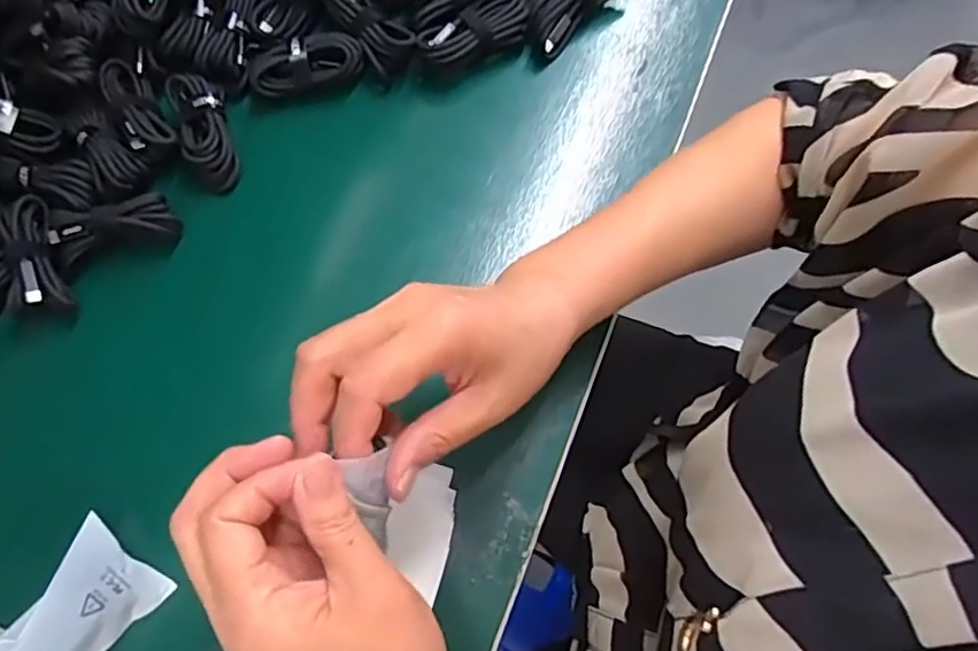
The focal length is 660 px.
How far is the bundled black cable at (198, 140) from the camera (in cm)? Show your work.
Endpoints: (189, 73), (219, 194)
True span ≈ 8.1 cm
Span in the image = √((219 − 189)² + (194 − 73)²) = 125 px
Depth = focal length × true span ÷ span in the image = 660 × 8.1 ÷ 125 = 42.8 cm
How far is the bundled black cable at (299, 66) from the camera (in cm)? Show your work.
Endpoints: (248, 79), (364, 52)
True span ≈ 7.9 cm
Span in the image = √((364 − 248)² + (79 − 52)²) = 119 px
Depth = focal length × true span ÷ span in the image = 660 × 7.9 ÷ 119 = 43.8 cm
